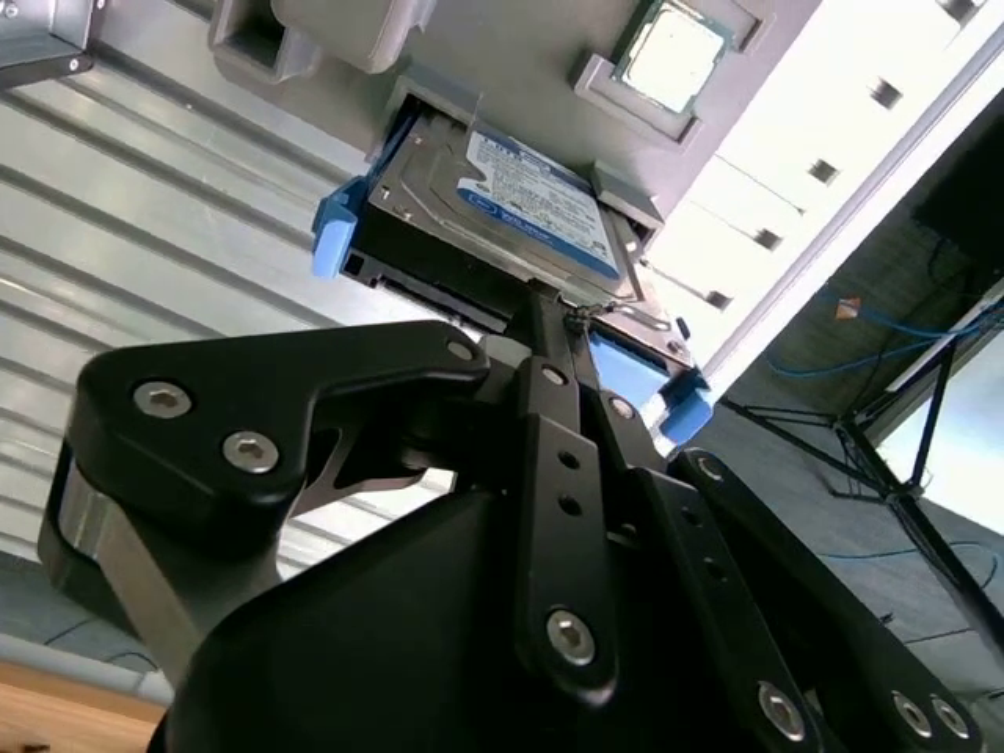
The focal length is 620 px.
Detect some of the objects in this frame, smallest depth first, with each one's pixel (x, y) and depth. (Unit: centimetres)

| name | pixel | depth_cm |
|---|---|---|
| hard drive | [477, 190] | 19.4 |
| silver processor chip | [676, 49] | 25.1 |
| black metal stand | [863, 465] | 116.0 |

